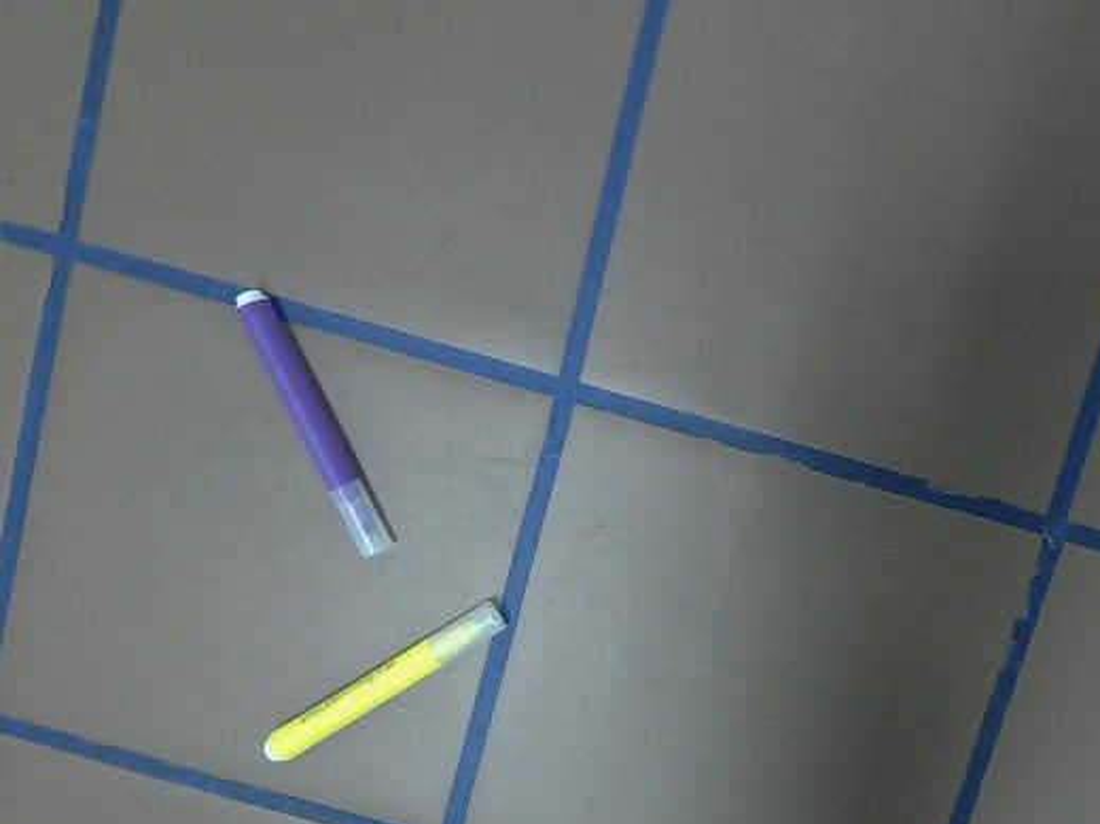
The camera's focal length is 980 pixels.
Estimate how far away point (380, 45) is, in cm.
44.2
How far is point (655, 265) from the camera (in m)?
0.453
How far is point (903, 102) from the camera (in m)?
0.441
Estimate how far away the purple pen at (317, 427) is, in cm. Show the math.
True size ≈ 13.2 cm
Edges: (248, 291), (380, 550)
Apparent size = √((380 - 248)² + (550 - 291)²) = 291 px
Depth = focal length · true size / apparent size = 980 · 13.2 / 291 = 44.5 cm
